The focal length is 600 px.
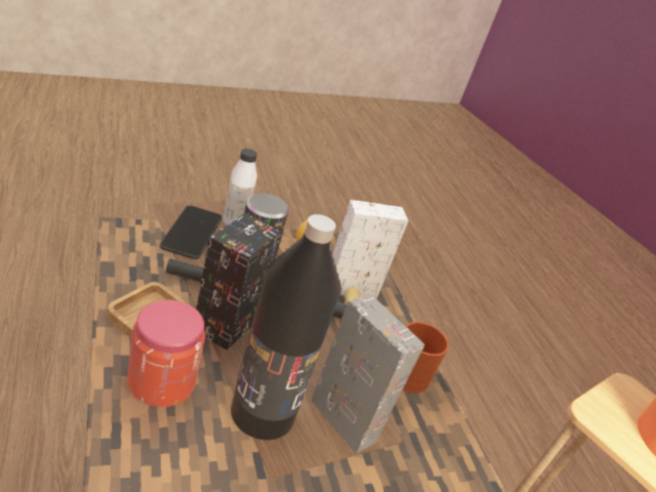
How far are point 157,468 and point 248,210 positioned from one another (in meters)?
0.452

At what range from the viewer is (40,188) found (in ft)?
8.636

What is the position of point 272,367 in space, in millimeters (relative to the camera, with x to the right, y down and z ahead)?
(-65, 141, 694)

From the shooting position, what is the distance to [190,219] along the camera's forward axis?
1.102m

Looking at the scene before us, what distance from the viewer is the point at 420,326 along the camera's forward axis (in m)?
0.922

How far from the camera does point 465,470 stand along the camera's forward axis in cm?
81.8

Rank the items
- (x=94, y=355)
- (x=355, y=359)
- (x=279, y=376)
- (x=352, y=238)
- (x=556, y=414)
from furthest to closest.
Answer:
(x=556, y=414)
(x=352, y=238)
(x=94, y=355)
(x=355, y=359)
(x=279, y=376)

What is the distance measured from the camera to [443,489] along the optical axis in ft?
2.571

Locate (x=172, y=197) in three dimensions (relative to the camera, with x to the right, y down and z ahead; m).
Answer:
(-0.745, -0.233, 2.851)

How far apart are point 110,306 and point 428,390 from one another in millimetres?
492

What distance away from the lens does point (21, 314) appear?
2.023 m

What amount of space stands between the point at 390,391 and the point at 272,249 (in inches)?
10.15

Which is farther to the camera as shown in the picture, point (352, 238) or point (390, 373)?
point (352, 238)

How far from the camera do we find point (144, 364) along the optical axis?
2.367 feet

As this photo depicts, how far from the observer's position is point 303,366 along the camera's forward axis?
0.702 metres

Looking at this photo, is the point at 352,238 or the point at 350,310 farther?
the point at 352,238

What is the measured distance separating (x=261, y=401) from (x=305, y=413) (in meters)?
0.113
